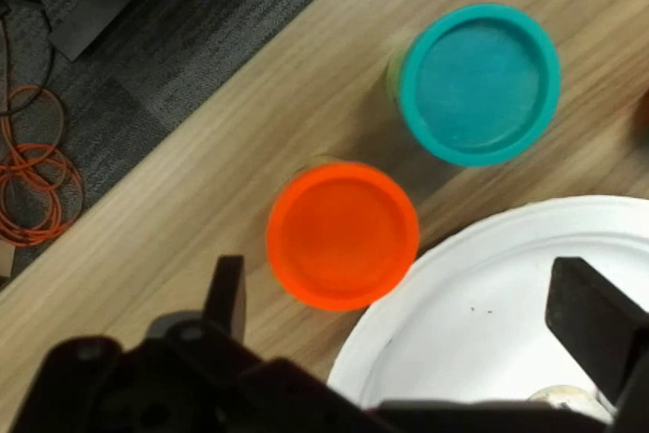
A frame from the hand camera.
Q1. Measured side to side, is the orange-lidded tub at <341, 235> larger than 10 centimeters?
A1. no

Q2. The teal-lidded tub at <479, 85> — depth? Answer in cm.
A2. 18.4 centimeters

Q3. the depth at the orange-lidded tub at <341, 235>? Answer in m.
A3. 0.193 meters

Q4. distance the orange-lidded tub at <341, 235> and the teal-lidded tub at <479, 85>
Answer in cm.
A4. 6.6 centimeters

